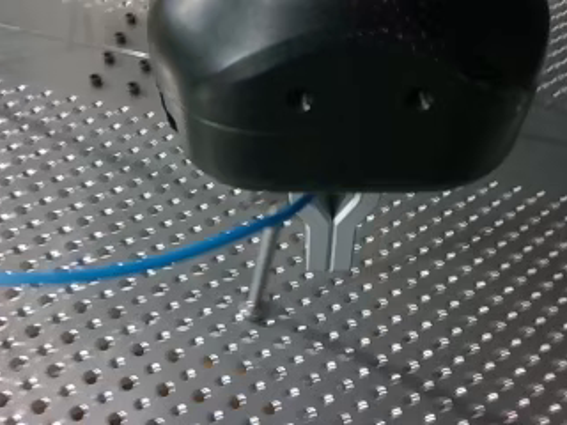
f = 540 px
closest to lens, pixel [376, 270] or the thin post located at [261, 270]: thin post located at [261, 270]
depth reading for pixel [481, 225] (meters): 0.41
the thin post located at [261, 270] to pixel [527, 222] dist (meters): 0.24
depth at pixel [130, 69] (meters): 0.45
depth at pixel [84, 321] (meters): 0.31
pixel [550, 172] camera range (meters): 0.46
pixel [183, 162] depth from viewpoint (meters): 0.40
